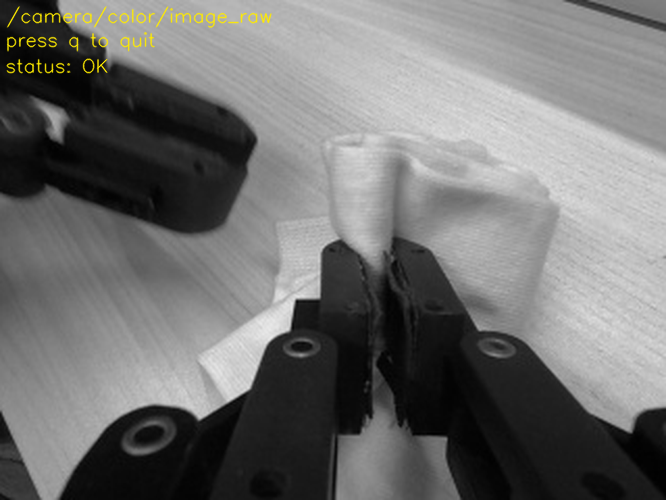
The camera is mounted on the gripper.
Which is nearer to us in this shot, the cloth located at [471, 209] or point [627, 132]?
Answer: cloth located at [471, 209]
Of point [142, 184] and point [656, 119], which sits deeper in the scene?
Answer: point [656, 119]
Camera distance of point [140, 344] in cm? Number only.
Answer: 14.4
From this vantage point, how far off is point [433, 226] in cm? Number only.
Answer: 8.9
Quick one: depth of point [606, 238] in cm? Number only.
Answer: 12.0
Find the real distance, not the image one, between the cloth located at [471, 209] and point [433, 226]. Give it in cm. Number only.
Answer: 0.8
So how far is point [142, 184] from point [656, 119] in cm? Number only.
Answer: 14.4
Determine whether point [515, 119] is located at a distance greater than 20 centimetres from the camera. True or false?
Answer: false
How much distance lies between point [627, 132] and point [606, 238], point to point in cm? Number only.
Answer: 3.7
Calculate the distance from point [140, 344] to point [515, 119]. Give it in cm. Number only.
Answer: 14.0
